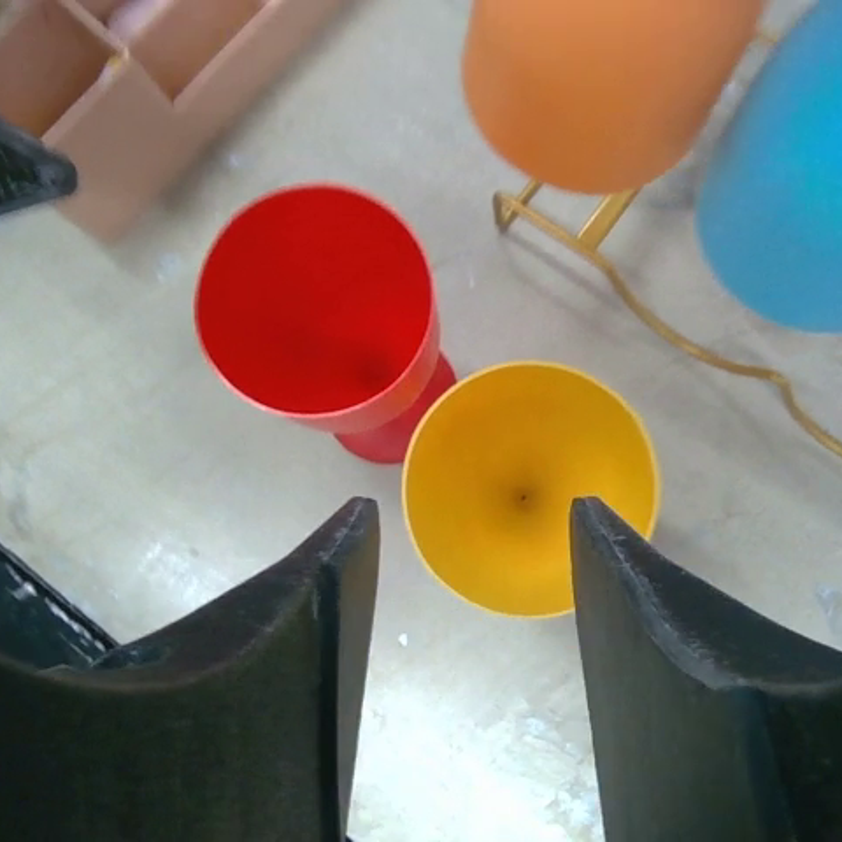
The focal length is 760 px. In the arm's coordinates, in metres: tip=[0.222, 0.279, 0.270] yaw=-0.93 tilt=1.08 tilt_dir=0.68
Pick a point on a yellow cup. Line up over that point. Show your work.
Yellow cup: pixel (532, 439)
Where the gripper would land: (507, 541)
Offset right in the picture: about 0.011 m
Offset up in the picture: about 0.039 m
Picture right, in the arm's axes = (cos(yaw), sin(yaw)) = (cos(-0.93), sin(-0.93)) = (0.598, -0.802)
Picture up, in the arm's axes = (-sin(yaw), cos(yaw)) = (0.802, 0.598)
Move = offset right * picture right + offset up * picture up = 0.011 * (0.598, -0.802) + 0.039 * (0.802, 0.598) = (0.038, 0.014) m
Target = tip + move = (0.222, 0.279) + (0.038, 0.014) = (0.260, 0.293) m
Distance to move = sqrt(0.038^2 + 0.014^2) = 0.040 m
Already lined up (within 0.02 m)? 0.040 >= 0.02, so no
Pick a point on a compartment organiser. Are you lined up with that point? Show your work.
Compartment organiser: pixel (120, 92)
Where the gripper would land: (507, 541)
Offset right in the picture: about -0.190 m
Offset up in the picture: about 0.219 m
Picture right, in the arm's axes = (cos(yaw), sin(yaw)) = (cos(-0.93), sin(-0.93)) = (0.598, -0.802)
Picture up, in the arm's axes = (-sin(yaw), cos(yaw)) = (0.802, 0.598)
Move = offset right * picture right + offset up * picture up = -0.190 * (0.598, -0.802) + 0.219 * (0.802, 0.598) = (0.062, 0.283) m
Target = tip + move = (0.222, 0.279) + (0.062, 0.283) = (0.284, 0.562) m
Distance to move = sqrt(0.062^2 + 0.283^2) = 0.290 m
Lined up (within 0.02 m)? 0.290 >= 0.02, so no
